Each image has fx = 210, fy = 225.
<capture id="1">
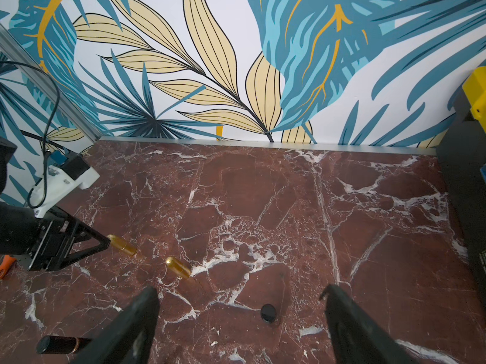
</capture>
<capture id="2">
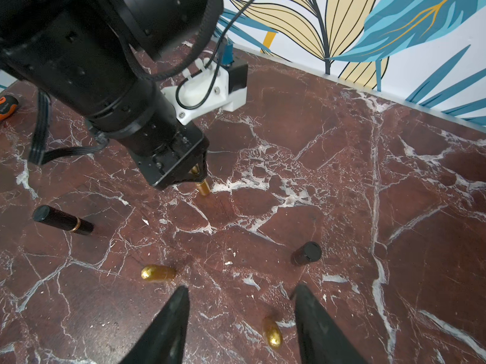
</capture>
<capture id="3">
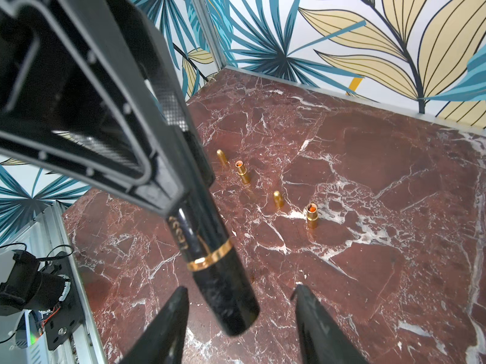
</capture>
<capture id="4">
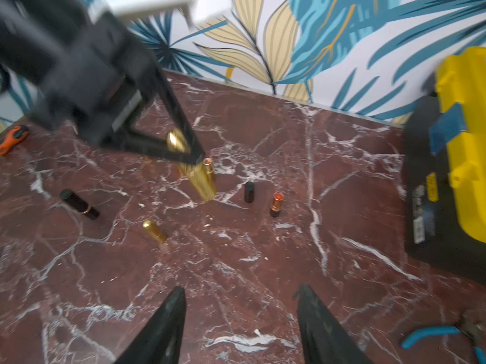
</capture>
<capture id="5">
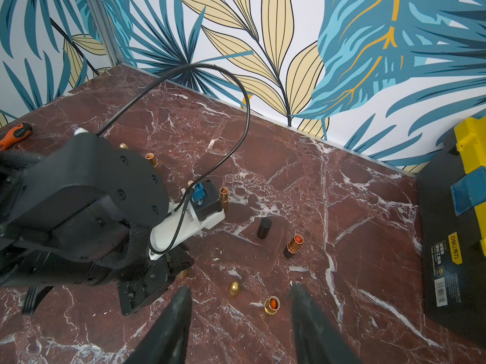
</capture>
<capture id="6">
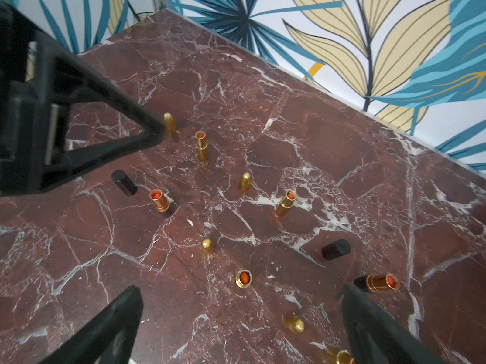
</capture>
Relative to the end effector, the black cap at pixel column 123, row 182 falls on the left.
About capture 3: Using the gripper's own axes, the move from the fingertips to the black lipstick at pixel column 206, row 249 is 1.3 cm to the left, 3.3 cm up and 0.6 cm back.
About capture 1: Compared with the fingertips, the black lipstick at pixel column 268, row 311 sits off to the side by 3.4 cm to the right.
